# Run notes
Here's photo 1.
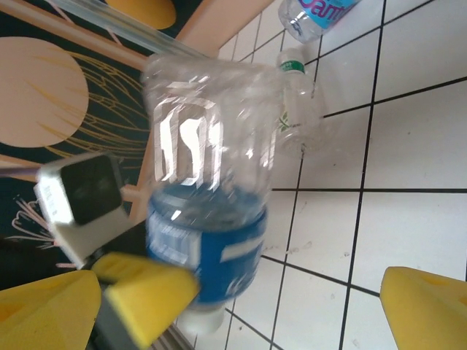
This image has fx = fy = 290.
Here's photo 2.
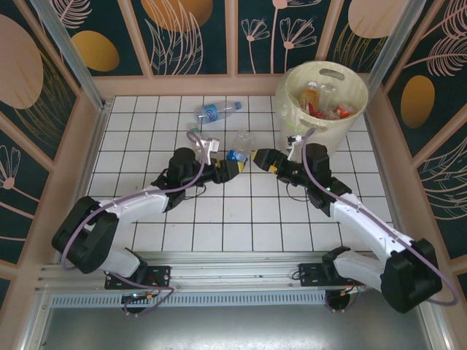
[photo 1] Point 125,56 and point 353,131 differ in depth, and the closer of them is point 353,131.
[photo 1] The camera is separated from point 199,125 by 12.5 cm.
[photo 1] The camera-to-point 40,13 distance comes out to 66.3 cm.
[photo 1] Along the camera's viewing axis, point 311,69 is 43.2 cm out.
